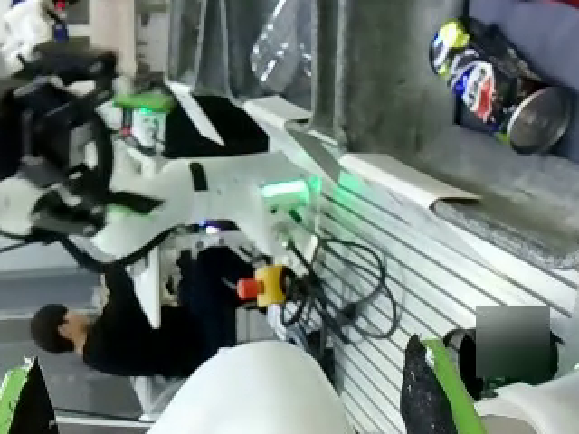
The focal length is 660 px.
[request] Distance of point <284, 407> from the lens?
[A] 7.8 centimeters [B] 38.9 centimeters [C] 22.8 centimeters [D] 13.3 centimeters
[reply] [B]
[request] Estimate the distance that separates point <429, 252> and point <18, 306>.
[A] 542.4 centimeters [B] 332.9 centimeters
[reply] [A]
[request] How much distance lies between point <494, 322> and point <496, 272>, point to point?
[A] 1.3 centimeters [B] 8.3 centimeters [C] 2.4 centimeters [D] 4.5 centimeters
[reply] [B]
[request] point <449, 149> further than 70 centimeters from cam
[A] Yes [B] No
[reply] [B]
[request] which one is more distant point <18, 306> or point <503, 391>
[A] point <503, 391> [B] point <18, 306>
[reply] [B]
[request] Point <494, 322> is less than 160 centimeters from camera, true?
[A] No [B] Yes
[reply] [B]
